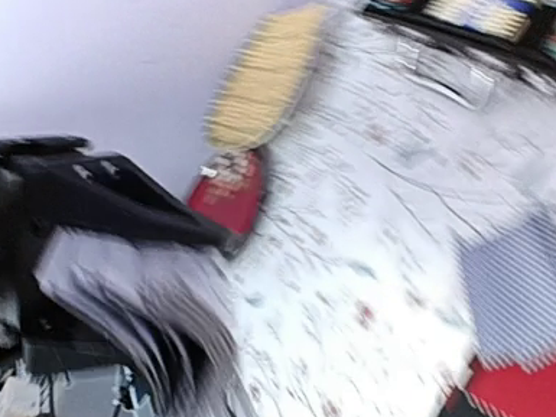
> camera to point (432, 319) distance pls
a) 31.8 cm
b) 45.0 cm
a
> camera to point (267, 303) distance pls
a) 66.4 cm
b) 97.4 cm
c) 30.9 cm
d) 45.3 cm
d
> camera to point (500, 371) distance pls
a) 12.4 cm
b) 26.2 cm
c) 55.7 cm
b
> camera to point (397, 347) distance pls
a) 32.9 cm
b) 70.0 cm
a
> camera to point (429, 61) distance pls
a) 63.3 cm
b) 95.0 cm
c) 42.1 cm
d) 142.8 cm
c
